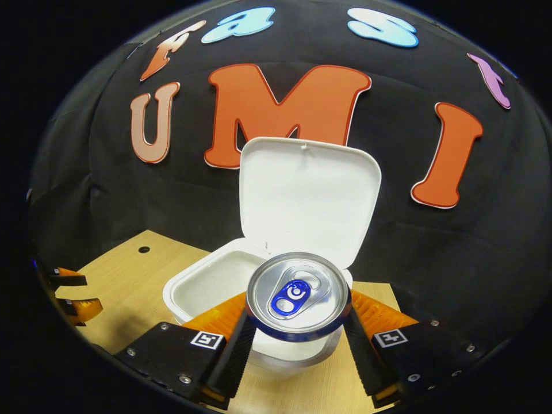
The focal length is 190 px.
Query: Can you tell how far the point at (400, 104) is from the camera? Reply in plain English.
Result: 24.8 cm.
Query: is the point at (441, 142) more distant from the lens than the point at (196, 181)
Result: No
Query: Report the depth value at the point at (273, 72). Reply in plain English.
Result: Estimated at 28.2 cm.
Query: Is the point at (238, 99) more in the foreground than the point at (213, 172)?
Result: Yes
